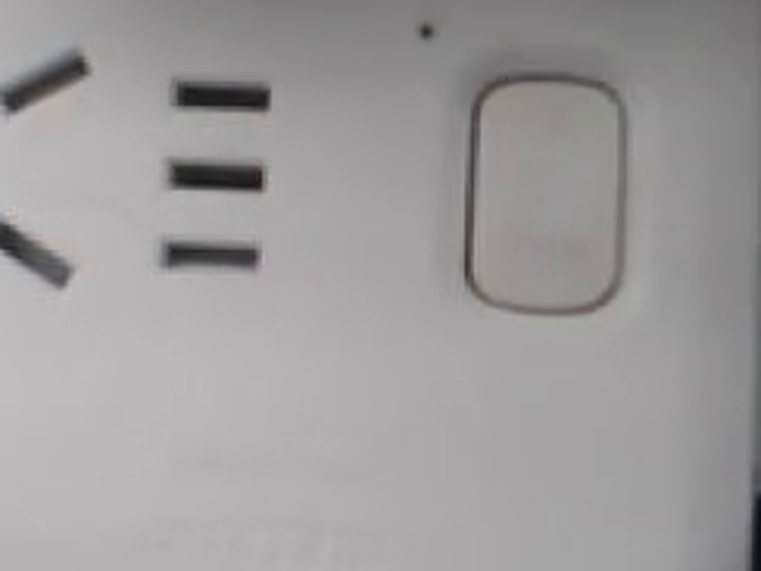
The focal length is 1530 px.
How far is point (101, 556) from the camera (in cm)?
11.2
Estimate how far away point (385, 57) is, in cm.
11.6
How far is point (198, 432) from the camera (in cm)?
11.3
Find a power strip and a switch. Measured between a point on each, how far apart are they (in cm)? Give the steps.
Power strip: at (288, 494), depth ≈ 11.1 cm
Switch: at (544, 235), depth ≈ 11.3 cm
Difference across the image ≈ 2.7 cm
Depth difference = 11.3 - 11.1 = 0.2 cm
Total distance = √(difference across the image² + depth difference²) = √(2.7² + 0.2²) = 2.7 cm
